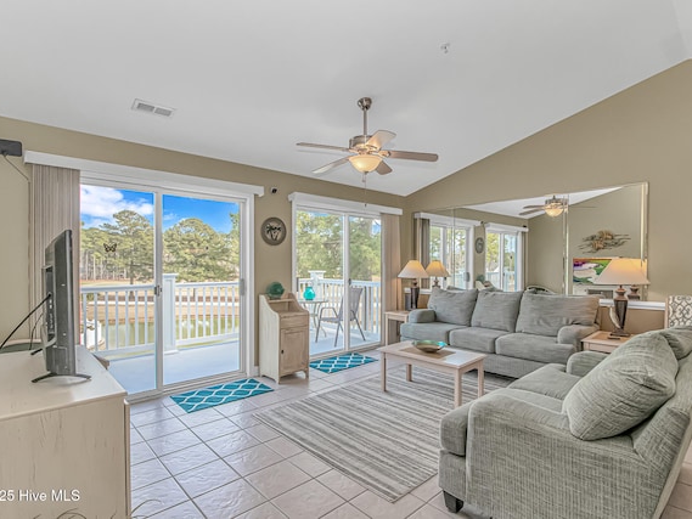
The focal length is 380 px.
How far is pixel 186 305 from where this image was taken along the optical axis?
5284 mm

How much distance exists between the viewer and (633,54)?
339 centimetres

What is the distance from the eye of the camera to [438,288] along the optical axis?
5467 millimetres

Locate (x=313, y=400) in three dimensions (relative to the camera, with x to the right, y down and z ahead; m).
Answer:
(-0.31, 1.37, 3.64)

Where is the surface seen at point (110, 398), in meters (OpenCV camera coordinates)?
(-0.99, 0.58, 1.61)

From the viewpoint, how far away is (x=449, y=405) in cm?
347

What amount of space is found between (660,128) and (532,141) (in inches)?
51.1

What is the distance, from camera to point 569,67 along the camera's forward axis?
11.3 ft

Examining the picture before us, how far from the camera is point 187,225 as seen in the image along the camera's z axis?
4.26 metres

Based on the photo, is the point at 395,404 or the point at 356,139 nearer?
the point at 356,139

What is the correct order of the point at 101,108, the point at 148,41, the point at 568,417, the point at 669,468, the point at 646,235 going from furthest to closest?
the point at 646,235, the point at 101,108, the point at 148,41, the point at 568,417, the point at 669,468

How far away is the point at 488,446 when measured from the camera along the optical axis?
5.90ft

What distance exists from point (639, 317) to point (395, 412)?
9.48 feet

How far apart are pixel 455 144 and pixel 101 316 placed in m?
4.46

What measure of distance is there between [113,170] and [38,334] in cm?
150

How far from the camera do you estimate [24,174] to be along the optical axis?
3087mm

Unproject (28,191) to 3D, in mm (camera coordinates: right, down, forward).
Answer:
(-2530, -543, 3092)

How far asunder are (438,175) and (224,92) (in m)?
3.43

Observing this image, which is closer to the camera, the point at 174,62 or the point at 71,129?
the point at 174,62

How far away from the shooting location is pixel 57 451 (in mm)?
1499

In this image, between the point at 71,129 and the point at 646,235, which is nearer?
the point at 71,129

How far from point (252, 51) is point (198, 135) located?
126cm

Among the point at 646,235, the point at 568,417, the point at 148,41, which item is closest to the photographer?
the point at 568,417
